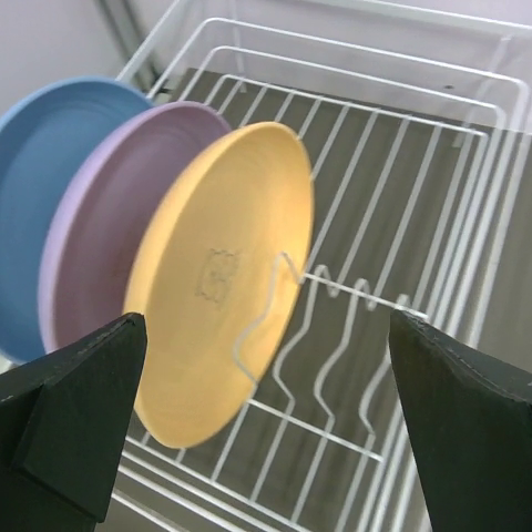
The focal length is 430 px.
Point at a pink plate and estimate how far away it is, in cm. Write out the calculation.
Pixel: (113, 196)
Opposite edges: (42, 337), (182, 102)
Size in pixels = sqrt((182 - 42)^2 + (337 - 102)^2) = 274 px
True size ≈ 14.6 cm
Depth = focal length * true size / size in pixels = 430 * 14.6 / 274 = 22.9 cm
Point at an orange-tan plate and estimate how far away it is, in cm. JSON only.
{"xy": [238, 207], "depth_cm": 26.9}
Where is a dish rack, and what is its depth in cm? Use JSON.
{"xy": [410, 104], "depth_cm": 43.2}
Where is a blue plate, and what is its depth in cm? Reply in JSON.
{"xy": [21, 169], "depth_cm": 23.7}
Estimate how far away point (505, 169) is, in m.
0.397
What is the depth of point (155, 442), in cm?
33.8
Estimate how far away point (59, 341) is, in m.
0.211
